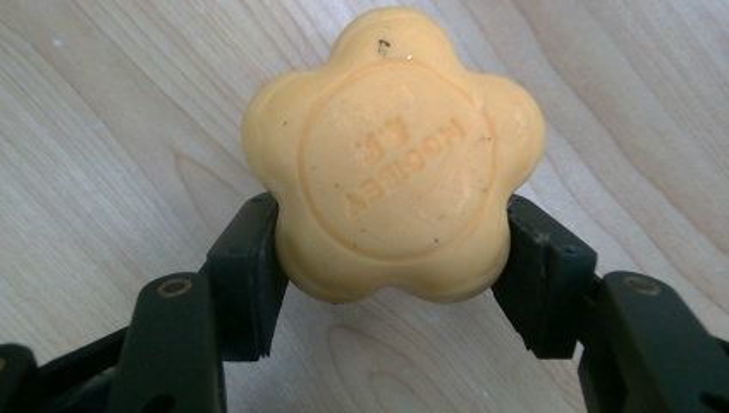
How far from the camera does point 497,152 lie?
74 millimetres

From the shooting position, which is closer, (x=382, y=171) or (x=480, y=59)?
(x=382, y=171)

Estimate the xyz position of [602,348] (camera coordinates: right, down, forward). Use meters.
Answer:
(0.043, 0.026, 0.067)

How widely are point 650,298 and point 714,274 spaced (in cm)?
9.4

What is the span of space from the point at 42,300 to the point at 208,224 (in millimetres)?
62

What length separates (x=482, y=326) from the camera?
126 mm

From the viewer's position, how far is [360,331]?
126 millimetres

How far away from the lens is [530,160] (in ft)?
0.256

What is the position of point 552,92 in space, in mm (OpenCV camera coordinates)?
(61, -37, 120)

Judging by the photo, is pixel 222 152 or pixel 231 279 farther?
pixel 222 152

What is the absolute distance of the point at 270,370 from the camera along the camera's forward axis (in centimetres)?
12.7

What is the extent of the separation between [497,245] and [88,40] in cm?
13.6

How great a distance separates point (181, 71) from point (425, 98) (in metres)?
0.088

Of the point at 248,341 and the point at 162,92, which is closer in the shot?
the point at 248,341

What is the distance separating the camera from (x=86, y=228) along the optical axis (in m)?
0.122

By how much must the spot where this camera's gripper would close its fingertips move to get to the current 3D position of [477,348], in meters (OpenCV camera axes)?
(0.030, 0.042, 0.015)

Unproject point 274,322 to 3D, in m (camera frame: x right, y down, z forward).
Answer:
(-0.019, 0.025, 0.080)

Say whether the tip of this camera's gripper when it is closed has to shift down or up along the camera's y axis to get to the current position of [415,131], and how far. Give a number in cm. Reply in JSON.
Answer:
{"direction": "up", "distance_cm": 2.0}

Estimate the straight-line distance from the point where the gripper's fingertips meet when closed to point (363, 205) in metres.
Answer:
0.042

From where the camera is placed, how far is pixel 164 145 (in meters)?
0.120

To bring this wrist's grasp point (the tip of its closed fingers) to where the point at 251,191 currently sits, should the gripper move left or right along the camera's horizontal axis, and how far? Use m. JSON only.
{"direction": "left", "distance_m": 0.045}

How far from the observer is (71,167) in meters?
0.120

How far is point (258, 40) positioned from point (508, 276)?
3.95 inches

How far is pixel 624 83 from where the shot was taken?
4.71 inches
